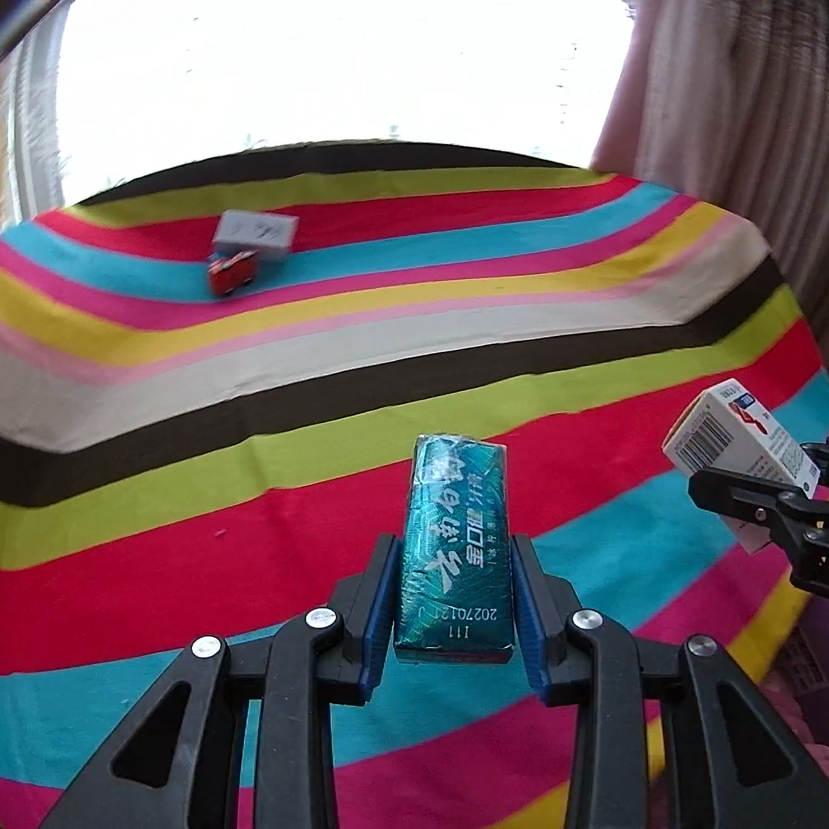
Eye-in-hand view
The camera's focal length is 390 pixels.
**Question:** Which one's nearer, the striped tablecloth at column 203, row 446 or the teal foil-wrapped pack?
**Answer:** teal foil-wrapped pack

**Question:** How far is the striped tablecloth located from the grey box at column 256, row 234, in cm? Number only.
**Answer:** 26.0

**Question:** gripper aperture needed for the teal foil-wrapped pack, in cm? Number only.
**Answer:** 3.0

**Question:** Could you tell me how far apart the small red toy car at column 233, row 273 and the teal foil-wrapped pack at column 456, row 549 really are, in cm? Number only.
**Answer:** 37.5

